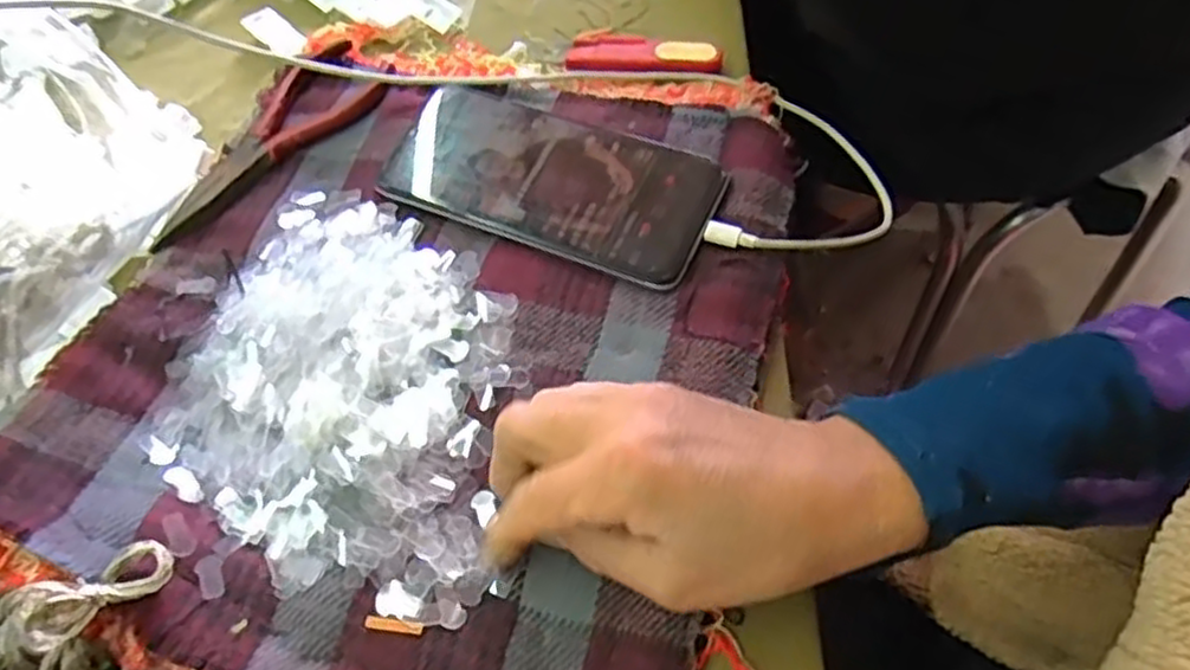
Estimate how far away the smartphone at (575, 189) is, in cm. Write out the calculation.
Opposite edges: (407, 134), (702, 236)
Actual size across the view: about 15.1 cm
Size in pixels = sqrt((702 - 407)^2 + (236 - 134)^2) = 312 px
Focal length: about 840 px
Depth = focal length * actual size / size in pixels = 840 * 15.1 / 312 = 40.7 cm
